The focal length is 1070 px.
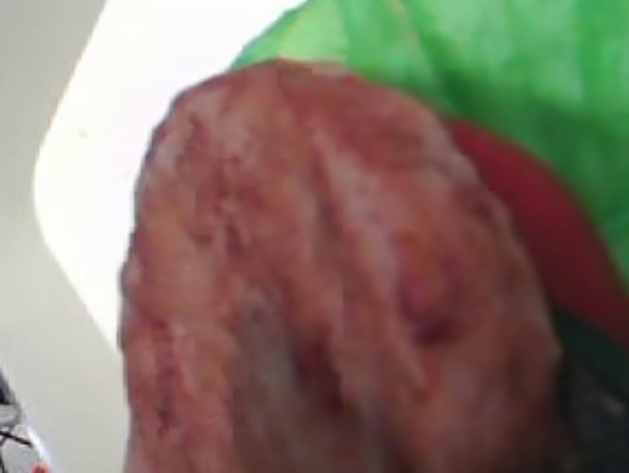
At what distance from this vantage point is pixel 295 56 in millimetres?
172

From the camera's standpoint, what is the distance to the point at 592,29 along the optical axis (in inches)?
5.50

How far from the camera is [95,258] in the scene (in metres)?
0.255

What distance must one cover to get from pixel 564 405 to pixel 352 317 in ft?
0.072

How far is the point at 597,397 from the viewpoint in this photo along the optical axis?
4.01 inches

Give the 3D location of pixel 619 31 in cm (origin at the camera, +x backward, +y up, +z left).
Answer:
(-13.7, 2.6, -3.8)

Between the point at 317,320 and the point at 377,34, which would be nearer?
the point at 317,320

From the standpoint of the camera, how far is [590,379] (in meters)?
0.104

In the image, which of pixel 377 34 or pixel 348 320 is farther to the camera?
pixel 377 34

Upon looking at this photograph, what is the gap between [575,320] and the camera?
0.119 meters

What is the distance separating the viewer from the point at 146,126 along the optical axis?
9.34 inches

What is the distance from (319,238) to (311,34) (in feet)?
0.205

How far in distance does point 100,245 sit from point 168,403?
0.125 m

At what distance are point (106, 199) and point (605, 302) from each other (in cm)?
14.3

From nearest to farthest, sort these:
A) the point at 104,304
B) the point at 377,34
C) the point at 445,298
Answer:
the point at 445,298
the point at 377,34
the point at 104,304

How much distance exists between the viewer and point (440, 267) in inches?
4.29

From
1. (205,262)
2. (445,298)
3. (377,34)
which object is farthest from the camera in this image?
(377,34)

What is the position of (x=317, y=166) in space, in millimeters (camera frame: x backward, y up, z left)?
(-117, 8, 0)

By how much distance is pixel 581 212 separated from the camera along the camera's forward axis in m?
0.138

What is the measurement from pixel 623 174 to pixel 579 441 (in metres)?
0.045

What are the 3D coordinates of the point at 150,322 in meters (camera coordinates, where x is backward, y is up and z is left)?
(-0.139, -0.011, 0.021)

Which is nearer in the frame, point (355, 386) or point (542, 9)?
point (355, 386)

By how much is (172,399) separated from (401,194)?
0.043 meters
